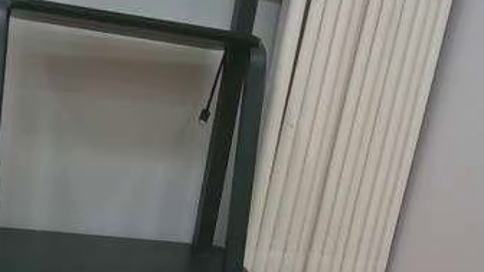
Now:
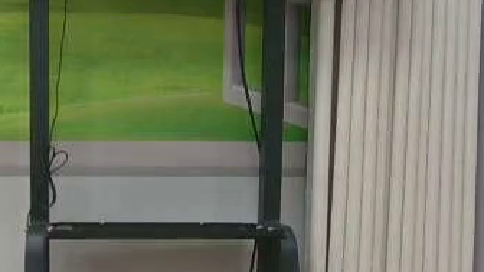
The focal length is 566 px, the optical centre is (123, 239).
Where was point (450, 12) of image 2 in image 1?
out of view
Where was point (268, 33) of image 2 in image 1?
out of view
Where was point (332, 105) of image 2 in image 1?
out of view
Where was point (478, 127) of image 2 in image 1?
out of view
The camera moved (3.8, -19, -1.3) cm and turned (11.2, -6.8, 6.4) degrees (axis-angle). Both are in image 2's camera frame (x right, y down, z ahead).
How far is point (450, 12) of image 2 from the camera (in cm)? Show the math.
Match in image 1: out of view, so can't triangulate
Depth by eye ≈ 120.9 cm
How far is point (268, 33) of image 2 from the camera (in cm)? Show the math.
Match in image 1: out of view, so can't triangulate
Depth by eye ≈ 123.2 cm
